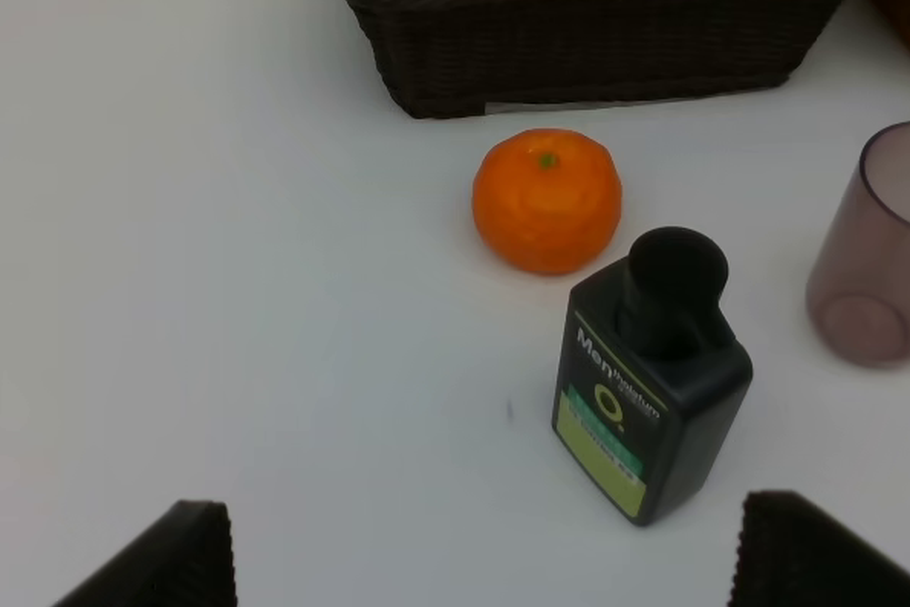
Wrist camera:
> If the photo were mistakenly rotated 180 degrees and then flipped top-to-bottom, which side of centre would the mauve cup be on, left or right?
left
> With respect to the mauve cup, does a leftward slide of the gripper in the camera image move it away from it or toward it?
away from it
